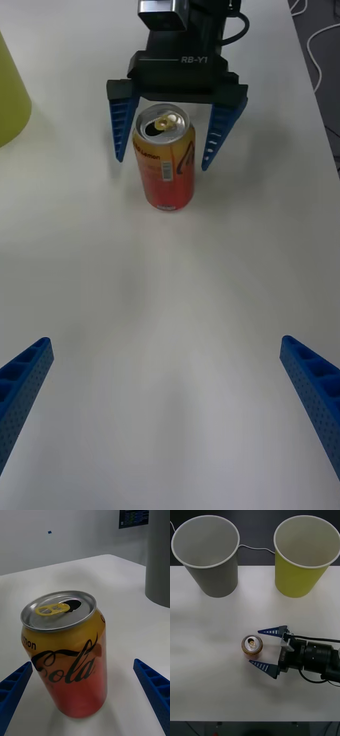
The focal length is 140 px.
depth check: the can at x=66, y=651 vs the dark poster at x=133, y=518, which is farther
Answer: The dark poster
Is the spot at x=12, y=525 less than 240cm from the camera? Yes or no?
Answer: Yes
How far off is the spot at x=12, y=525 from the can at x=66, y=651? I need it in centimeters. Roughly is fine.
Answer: 142cm
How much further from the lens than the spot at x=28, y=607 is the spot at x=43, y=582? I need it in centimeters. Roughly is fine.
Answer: 42cm
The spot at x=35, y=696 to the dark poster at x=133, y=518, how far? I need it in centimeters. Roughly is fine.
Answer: 148cm
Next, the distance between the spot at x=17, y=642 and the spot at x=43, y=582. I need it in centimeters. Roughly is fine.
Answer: 33cm
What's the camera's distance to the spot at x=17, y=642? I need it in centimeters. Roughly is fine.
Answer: 26cm
